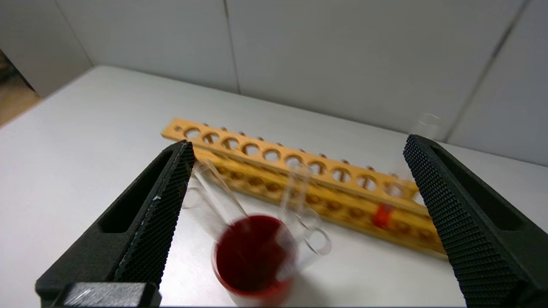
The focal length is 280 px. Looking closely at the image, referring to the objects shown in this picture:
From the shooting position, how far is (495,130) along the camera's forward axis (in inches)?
16.74

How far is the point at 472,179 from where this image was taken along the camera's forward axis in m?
0.091

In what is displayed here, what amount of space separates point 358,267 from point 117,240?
12.64 inches

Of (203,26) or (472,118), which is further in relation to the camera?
(203,26)

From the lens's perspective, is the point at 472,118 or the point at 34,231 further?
the point at 472,118

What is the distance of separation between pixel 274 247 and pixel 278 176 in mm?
145

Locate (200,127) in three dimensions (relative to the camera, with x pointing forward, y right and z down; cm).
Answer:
(38.8, -10.1, -3.6)

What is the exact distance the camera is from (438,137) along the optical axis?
473mm

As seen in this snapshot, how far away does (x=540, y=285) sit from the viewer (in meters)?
0.061

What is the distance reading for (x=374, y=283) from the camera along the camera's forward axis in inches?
12.79

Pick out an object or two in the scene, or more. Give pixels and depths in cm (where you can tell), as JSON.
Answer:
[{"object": "red cup", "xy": [253, 258], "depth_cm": 30.2}, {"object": "wooden rack", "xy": [257, 150]}]

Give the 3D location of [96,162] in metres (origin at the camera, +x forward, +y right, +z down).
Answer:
(0.474, -0.296, 0.014)

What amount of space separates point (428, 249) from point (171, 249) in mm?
320

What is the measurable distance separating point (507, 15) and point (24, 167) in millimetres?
724

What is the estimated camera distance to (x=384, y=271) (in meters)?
0.333

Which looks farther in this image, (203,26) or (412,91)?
(203,26)

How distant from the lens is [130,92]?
61.1 cm

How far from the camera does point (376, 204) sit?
1.242 ft
